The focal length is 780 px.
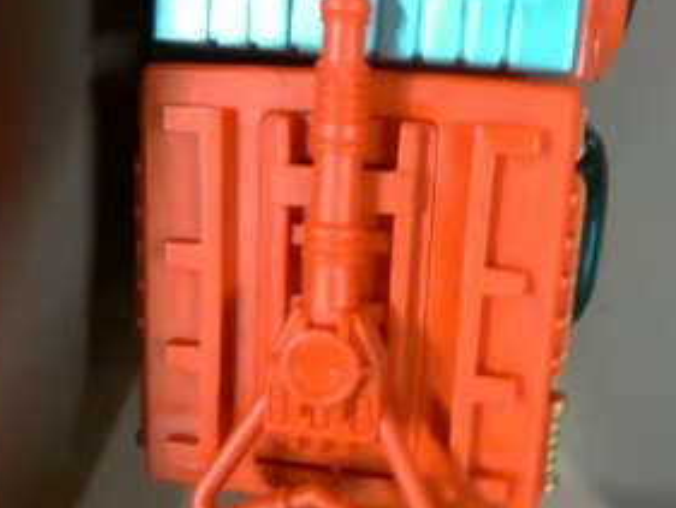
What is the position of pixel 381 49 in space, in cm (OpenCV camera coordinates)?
(0.4, -2.1, 7.9)

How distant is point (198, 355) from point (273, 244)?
0.60 inches

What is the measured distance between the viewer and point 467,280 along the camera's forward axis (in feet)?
0.265

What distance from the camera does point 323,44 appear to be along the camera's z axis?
75 mm

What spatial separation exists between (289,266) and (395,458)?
2.3 cm

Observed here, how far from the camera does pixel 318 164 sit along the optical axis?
0.077 metres

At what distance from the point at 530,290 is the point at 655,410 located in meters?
0.080

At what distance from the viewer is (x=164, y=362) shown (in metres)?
0.090

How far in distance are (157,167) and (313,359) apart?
0.028 metres

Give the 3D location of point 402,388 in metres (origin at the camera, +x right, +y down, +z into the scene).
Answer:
(0.007, 0.014, 0.082)

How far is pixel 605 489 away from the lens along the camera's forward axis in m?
0.150

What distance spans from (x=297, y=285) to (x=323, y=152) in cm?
1.7

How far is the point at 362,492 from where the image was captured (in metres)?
0.083

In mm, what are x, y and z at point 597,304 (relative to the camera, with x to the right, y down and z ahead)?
(48, 9, 142)

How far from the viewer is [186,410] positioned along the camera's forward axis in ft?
0.298

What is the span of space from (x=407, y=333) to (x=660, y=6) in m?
0.083

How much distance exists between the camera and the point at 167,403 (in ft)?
0.300

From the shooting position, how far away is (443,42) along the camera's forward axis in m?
0.078
